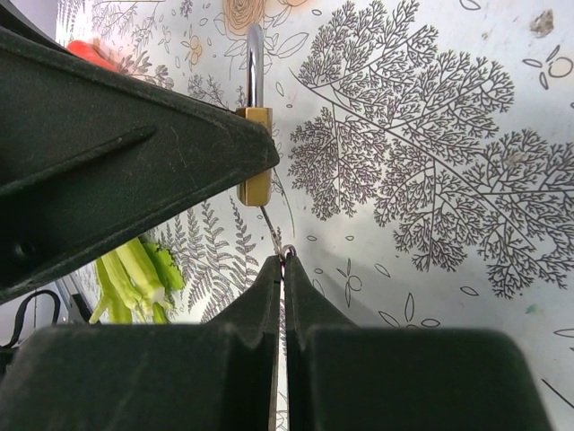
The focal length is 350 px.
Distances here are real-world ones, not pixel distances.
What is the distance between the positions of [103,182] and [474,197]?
114 mm

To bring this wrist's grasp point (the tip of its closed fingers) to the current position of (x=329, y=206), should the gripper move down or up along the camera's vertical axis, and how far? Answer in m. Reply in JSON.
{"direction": "up", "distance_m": 0.025}

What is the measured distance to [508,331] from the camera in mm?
112

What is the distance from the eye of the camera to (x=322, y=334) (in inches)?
1.38

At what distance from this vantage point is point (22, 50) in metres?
0.08

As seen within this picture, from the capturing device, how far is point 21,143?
8.8 cm

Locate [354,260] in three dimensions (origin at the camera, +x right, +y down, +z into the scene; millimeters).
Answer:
(29, 18, 151)

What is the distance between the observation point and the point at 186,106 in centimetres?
9.5

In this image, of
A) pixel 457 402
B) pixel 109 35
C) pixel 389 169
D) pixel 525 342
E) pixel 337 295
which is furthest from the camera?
pixel 109 35

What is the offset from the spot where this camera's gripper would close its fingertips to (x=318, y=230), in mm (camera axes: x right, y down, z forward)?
(16, -14, 14)

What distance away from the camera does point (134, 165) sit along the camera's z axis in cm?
9.7

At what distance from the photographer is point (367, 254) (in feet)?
0.48

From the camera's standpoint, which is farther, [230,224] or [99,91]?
[230,224]

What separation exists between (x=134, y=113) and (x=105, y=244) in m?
0.04

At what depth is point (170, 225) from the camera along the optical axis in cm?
26.1

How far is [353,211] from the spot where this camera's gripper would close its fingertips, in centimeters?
3.7

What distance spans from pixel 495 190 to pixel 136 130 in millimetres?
109

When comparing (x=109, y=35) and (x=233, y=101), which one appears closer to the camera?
(x=233, y=101)

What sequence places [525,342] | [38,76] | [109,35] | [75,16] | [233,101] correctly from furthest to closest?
[75,16] → [109,35] → [233,101] → [525,342] → [38,76]

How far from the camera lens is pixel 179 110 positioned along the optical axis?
0.10 m

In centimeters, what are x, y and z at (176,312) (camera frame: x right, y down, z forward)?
(-8.3, 6.9, 26.4)

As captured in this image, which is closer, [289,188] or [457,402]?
[457,402]

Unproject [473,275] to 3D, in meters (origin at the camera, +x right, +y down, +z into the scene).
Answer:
(0.063, 0.019, 0.118)

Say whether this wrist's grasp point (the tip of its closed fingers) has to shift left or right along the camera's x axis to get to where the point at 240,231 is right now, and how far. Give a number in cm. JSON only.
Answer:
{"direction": "left", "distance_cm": 2.5}

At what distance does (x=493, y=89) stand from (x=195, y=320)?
217mm

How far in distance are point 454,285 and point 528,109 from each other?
0.06 metres
